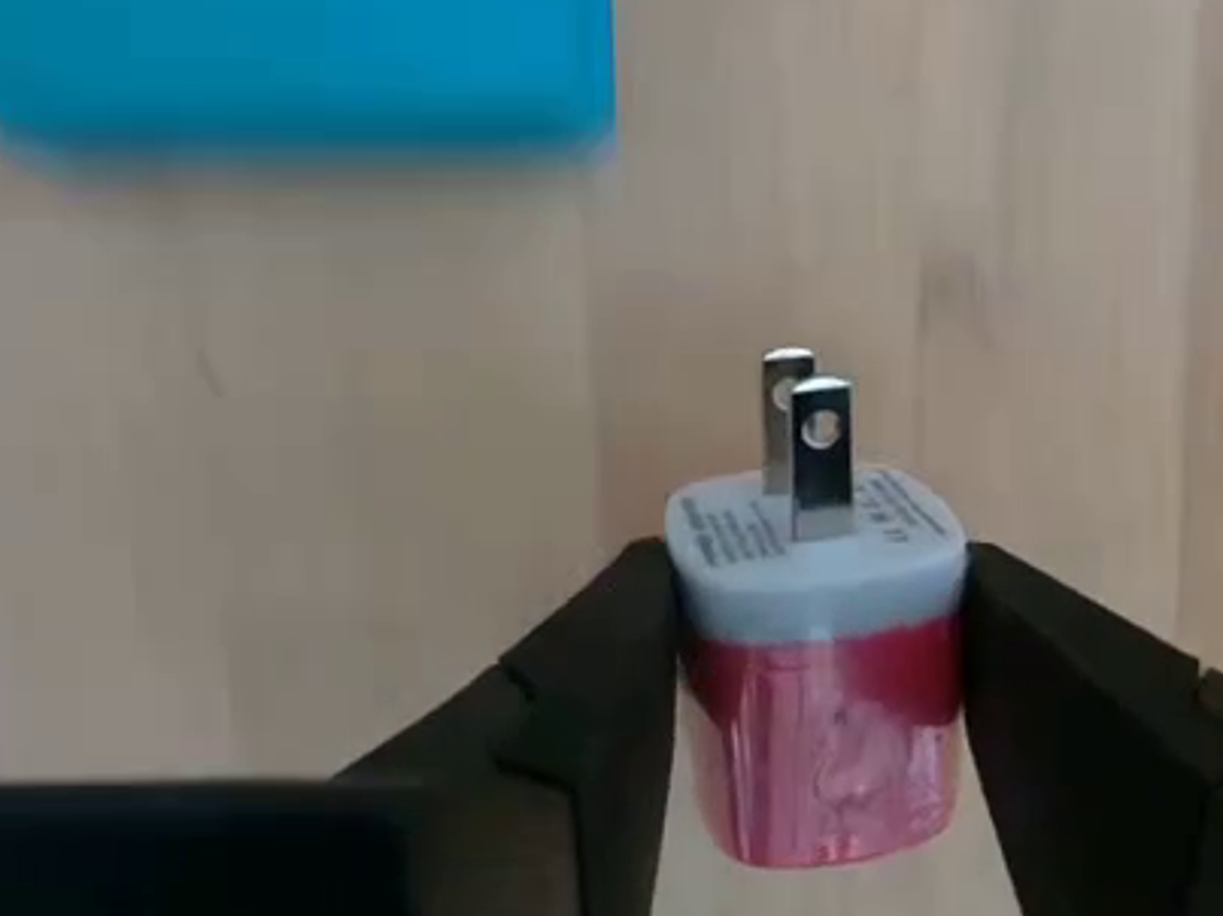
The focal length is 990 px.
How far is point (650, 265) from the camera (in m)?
0.13
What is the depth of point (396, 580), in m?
0.13
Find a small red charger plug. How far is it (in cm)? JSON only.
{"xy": [817, 550], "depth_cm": 9.7}
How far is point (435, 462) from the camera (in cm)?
12.8
